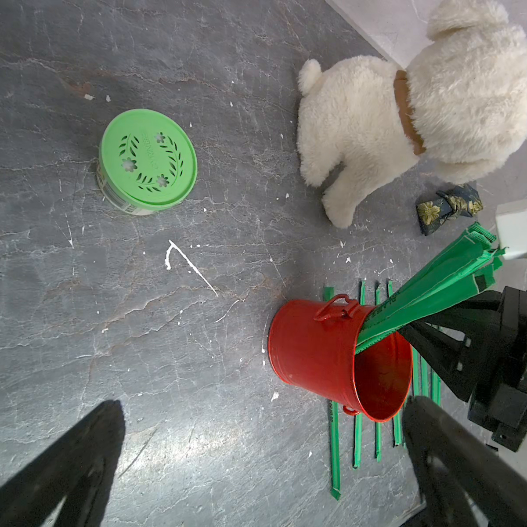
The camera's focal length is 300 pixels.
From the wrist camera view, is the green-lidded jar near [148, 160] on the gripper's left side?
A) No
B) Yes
B
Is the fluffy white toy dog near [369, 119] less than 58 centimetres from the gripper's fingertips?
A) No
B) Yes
B
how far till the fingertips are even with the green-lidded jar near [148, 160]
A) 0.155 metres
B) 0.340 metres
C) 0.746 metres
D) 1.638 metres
A
